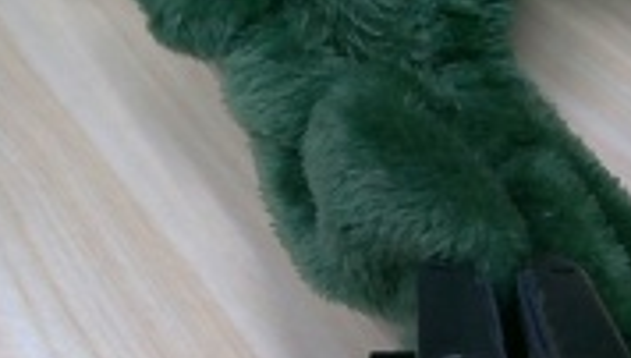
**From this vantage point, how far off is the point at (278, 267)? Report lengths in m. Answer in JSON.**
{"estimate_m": 0.151}

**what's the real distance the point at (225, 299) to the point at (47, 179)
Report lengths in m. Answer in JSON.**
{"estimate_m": 0.049}

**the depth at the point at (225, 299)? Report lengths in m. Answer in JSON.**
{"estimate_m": 0.149}

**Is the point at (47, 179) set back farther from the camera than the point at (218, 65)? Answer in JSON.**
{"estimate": true}

